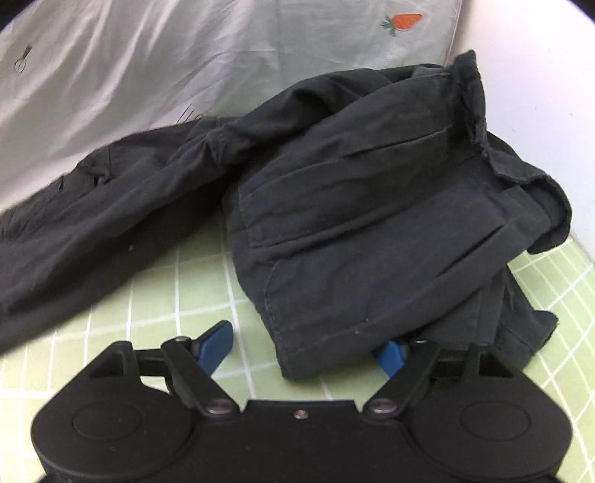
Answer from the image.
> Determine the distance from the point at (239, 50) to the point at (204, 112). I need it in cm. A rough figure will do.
Just about 11 centimeters.
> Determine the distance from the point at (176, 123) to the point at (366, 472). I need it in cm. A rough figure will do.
Just about 44 centimeters.
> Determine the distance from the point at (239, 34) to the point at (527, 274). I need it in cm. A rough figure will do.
Just about 42 centimeters.
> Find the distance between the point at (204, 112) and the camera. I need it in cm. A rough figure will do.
The point at (204, 112) sits about 35 centimeters away.
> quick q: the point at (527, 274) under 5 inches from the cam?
no
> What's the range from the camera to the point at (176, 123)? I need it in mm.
It's 342 millimeters away.
